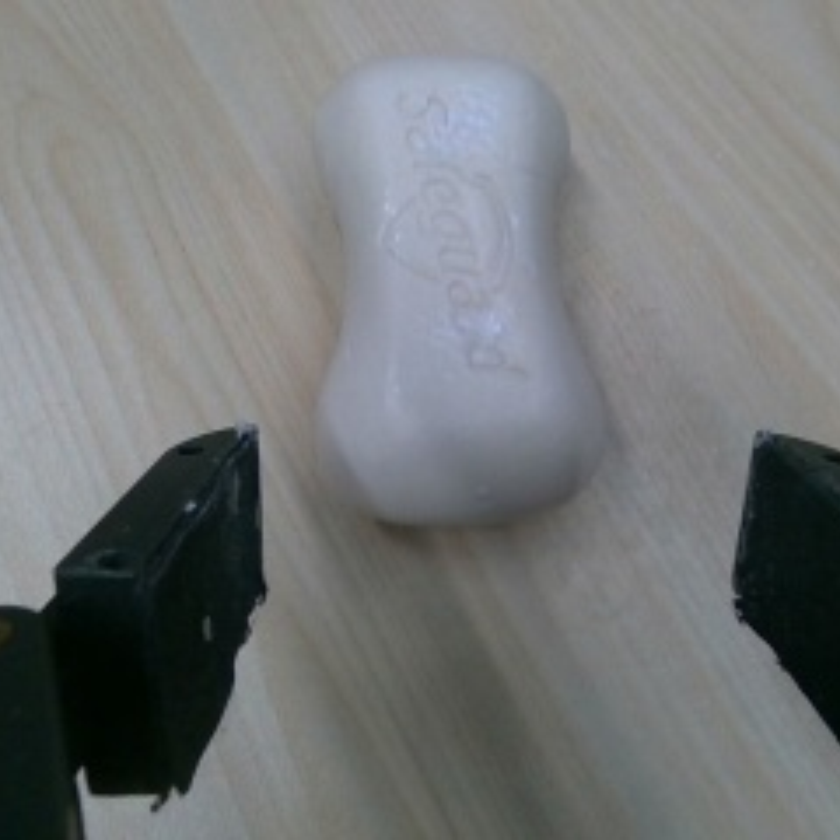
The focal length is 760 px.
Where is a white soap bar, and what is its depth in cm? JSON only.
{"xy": [460, 400], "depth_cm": 12.5}
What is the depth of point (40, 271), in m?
0.159
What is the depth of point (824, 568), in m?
0.080
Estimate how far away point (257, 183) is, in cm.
16.8
